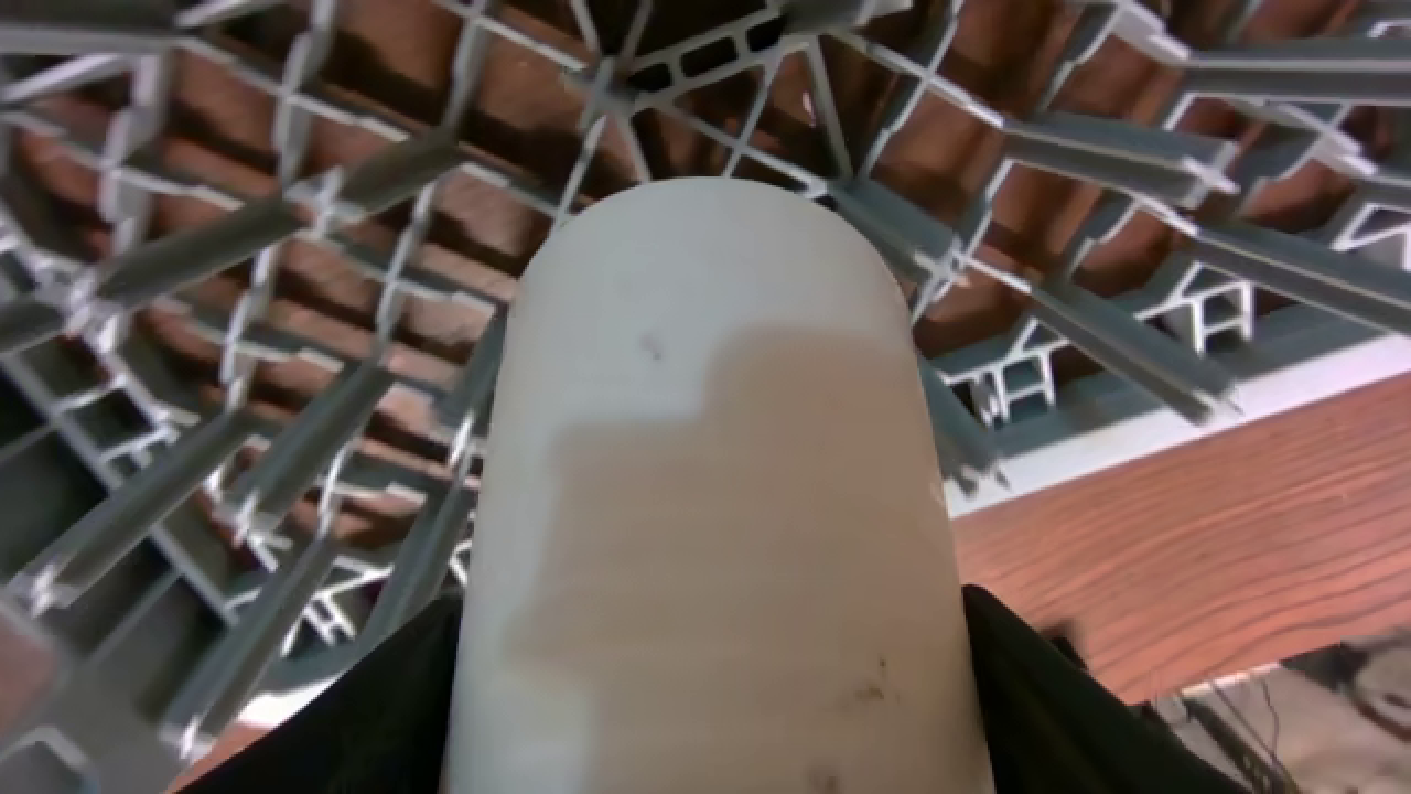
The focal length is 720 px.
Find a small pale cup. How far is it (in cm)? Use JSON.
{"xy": [708, 442], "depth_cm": 7.4}
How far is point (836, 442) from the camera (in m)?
0.078
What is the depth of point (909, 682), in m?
0.069
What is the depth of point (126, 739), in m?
0.222
